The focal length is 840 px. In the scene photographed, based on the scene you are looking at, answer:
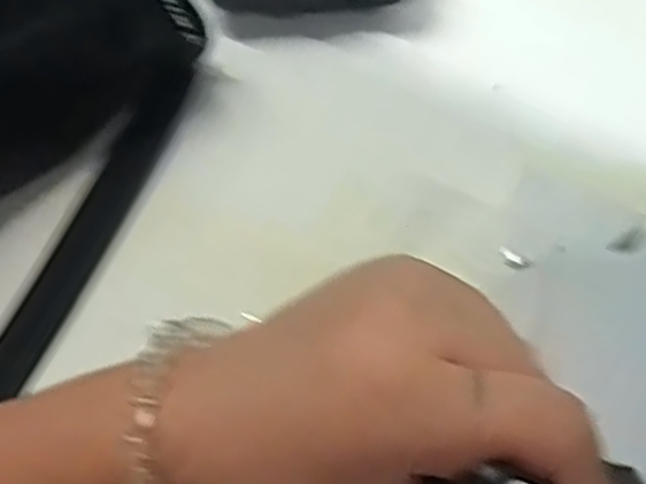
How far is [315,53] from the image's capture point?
1.324 feet

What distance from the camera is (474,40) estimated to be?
1.318 feet

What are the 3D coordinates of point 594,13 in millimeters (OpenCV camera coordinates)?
(133, -112, 413)

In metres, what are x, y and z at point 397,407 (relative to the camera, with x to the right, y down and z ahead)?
(0.015, 0.034, 0.173)

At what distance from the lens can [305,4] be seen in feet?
1.355

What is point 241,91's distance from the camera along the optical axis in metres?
0.391

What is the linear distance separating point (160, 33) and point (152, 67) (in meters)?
0.015

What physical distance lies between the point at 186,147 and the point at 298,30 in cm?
8.4

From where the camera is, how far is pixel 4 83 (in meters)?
0.351

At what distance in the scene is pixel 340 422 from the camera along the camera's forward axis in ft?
0.588

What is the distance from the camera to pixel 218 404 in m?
0.204

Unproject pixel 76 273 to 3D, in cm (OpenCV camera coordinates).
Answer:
(-10.3, 1.3, 34.8)

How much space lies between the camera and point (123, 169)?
372 mm

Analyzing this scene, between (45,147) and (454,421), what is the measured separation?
25.9cm

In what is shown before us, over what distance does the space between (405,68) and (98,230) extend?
0.160 m

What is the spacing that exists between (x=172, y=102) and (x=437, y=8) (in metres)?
0.137

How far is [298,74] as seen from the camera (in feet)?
1.301

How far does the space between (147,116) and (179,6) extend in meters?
0.051
